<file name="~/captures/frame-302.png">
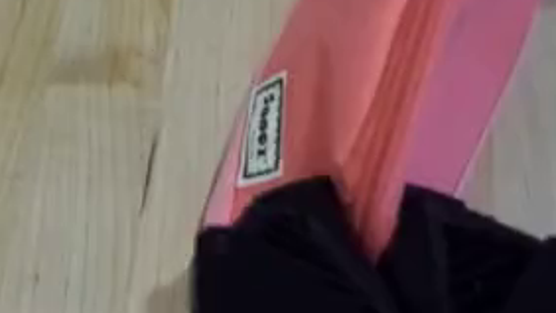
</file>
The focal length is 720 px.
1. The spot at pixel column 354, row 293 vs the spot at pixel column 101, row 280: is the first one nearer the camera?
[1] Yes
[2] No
[1]
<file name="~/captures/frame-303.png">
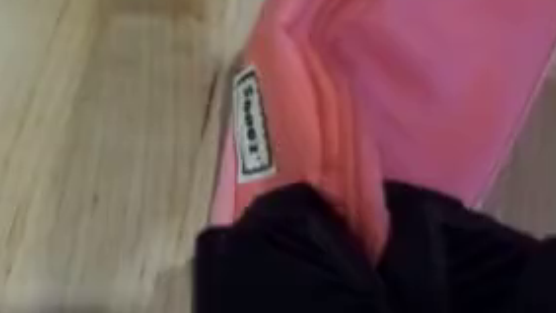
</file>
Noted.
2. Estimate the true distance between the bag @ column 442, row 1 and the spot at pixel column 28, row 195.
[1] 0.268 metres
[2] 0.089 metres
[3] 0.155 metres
[3]
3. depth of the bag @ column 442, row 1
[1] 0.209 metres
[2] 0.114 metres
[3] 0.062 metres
[1]
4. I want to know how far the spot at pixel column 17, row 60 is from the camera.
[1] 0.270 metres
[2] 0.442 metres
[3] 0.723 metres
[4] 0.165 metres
[1]
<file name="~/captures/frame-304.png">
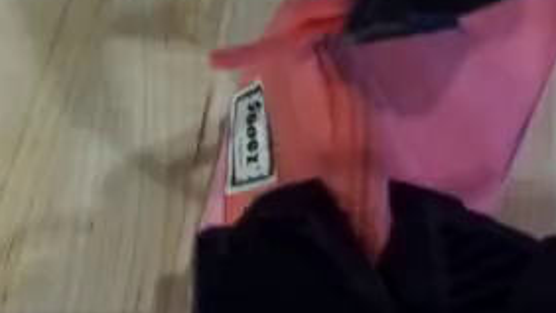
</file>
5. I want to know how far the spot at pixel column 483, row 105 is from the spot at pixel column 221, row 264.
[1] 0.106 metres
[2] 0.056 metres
[1]
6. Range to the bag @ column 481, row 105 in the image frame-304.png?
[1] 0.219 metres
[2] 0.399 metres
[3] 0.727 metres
[1]
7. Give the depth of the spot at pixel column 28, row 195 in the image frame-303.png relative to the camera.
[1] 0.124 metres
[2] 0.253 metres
[2]
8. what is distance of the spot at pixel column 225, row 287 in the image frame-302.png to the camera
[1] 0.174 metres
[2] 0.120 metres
[2]
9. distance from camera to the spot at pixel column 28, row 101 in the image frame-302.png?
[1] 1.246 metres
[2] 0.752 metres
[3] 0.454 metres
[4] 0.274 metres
[4]
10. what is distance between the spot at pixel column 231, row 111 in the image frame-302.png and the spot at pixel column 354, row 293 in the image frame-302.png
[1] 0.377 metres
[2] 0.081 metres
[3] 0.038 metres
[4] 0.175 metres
[4]
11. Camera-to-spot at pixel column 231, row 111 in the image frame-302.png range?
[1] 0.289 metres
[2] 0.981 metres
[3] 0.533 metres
[1]
